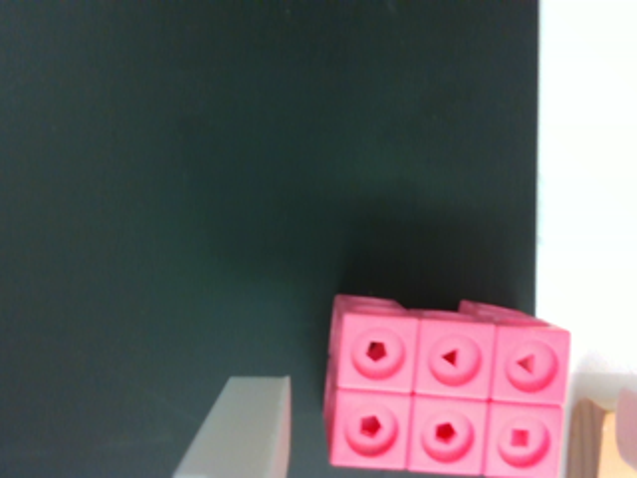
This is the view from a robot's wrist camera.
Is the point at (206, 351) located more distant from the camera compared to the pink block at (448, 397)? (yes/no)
yes
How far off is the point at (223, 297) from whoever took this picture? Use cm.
19
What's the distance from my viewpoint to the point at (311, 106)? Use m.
0.19
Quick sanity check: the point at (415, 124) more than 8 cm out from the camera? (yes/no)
yes
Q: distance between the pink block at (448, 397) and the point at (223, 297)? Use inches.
3
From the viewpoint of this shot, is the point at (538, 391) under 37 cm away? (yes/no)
yes
